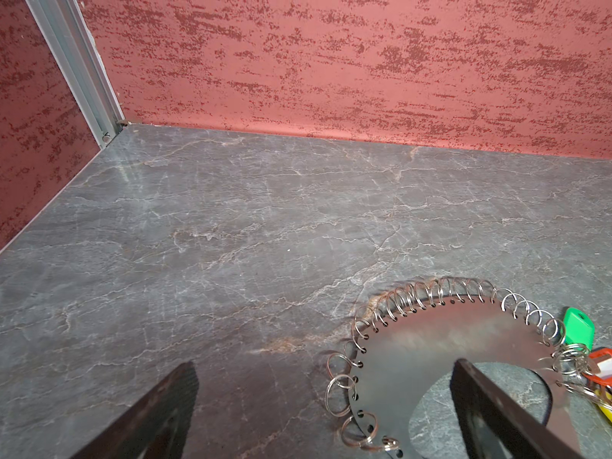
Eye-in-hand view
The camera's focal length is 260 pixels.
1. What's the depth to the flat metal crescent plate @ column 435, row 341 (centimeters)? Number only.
19.8
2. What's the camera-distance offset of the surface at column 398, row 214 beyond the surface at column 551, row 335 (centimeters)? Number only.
9.1
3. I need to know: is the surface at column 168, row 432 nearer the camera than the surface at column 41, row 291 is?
Yep
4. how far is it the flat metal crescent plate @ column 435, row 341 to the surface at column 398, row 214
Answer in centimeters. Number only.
14.0
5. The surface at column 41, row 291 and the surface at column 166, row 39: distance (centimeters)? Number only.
31.3
